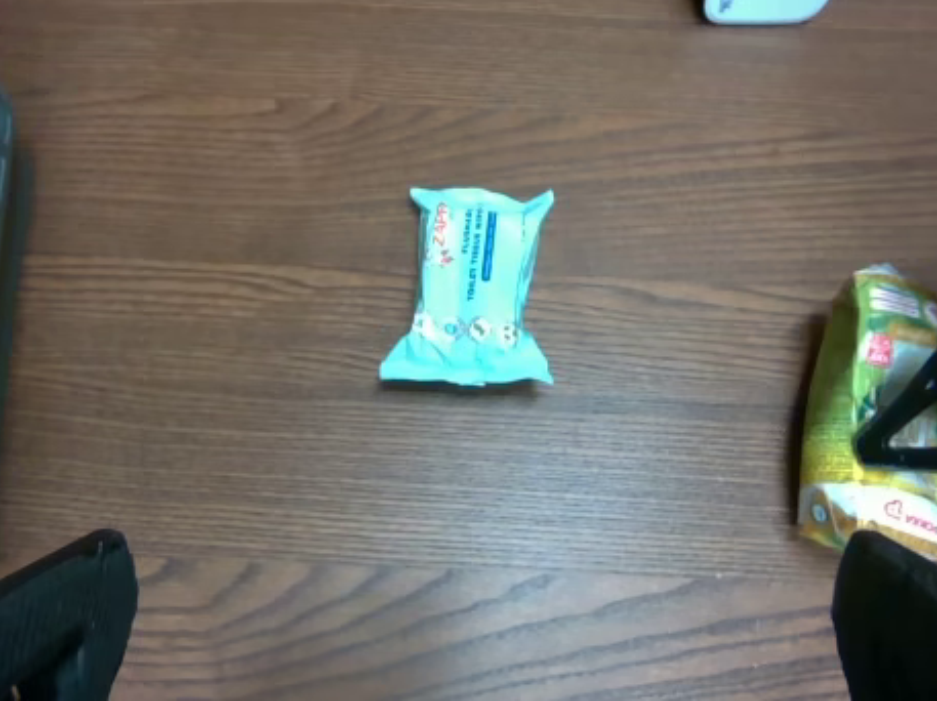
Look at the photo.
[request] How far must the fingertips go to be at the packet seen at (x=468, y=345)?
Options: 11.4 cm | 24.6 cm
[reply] 24.6 cm
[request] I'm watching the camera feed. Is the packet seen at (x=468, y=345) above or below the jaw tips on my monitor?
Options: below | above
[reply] above
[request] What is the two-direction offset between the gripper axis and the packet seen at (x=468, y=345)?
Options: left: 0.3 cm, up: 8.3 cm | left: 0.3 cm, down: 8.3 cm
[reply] left: 0.3 cm, down: 8.3 cm
